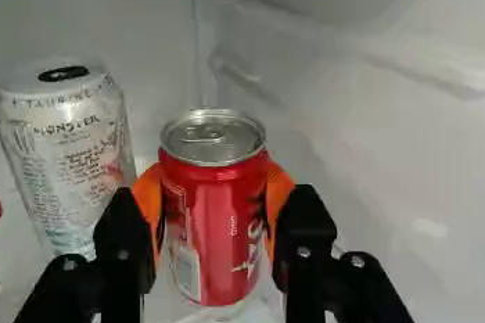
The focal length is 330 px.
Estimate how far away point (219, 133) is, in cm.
16.9
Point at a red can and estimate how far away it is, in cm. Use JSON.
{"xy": [211, 154], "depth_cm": 15.4}
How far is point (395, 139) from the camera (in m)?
0.189
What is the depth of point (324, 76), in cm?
22.7
